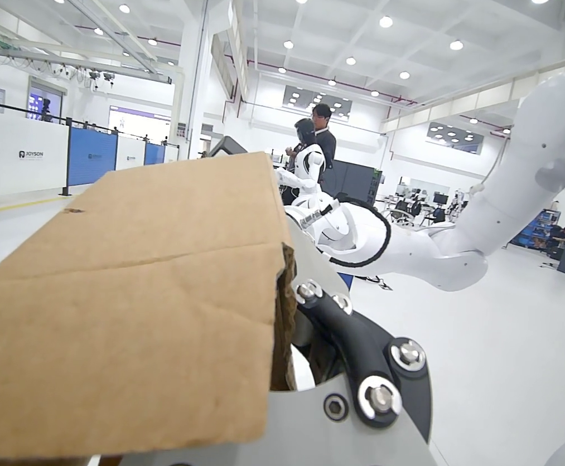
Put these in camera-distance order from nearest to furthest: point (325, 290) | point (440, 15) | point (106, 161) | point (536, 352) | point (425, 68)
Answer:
1. point (325, 290)
2. point (536, 352)
3. point (106, 161)
4. point (440, 15)
5. point (425, 68)

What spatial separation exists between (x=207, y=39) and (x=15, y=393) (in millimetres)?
7255

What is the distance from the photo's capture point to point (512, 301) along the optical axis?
3277 mm

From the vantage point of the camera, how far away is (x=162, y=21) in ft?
18.601

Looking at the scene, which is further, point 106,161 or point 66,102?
point 66,102

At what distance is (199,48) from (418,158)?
6.117m

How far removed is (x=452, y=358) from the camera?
1943mm

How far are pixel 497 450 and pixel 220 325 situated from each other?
1.890 meters

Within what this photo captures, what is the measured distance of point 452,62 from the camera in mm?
6172

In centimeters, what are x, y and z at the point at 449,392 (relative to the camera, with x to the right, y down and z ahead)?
(100.3, 95.5, 159.4)

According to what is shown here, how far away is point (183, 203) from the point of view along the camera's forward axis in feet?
0.300

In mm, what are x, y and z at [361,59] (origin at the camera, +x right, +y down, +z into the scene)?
(2093, -4574, 6752)

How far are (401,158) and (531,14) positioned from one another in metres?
3.765

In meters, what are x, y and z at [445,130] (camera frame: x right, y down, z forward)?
(4.474, -2.804, 7.143)

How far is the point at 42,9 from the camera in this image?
15.342 ft

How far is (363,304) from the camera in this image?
8.171ft

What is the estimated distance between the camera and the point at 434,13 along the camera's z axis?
4900 mm

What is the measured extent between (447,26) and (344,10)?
212.3cm

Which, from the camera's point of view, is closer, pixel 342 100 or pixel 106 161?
pixel 106 161

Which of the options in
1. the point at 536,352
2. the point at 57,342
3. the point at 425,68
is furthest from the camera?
the point at 425,68

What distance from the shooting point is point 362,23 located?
5586mm

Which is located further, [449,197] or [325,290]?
[449,197]

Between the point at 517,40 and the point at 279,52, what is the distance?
217.00 inches
